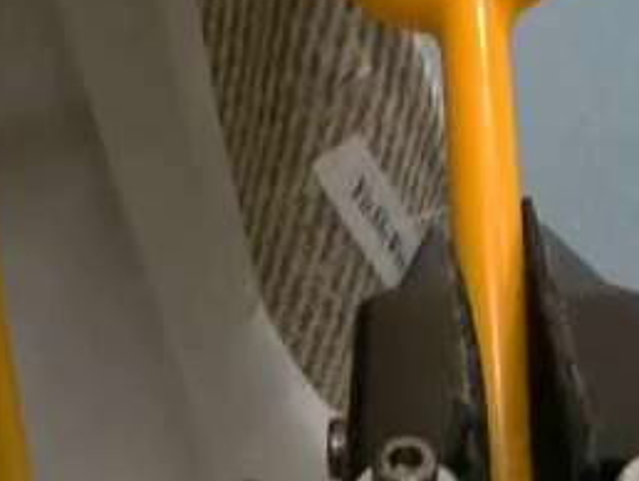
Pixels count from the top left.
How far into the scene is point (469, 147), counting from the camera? around 12.6 cm
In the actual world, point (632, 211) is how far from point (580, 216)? around 3.3 cm
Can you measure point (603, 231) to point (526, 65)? around 9.8 cm
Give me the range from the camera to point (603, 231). around 49.1 cm
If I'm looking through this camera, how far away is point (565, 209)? around 50.6 cm
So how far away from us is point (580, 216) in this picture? around 50.0 cm
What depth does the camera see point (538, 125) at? around 51.8 cm
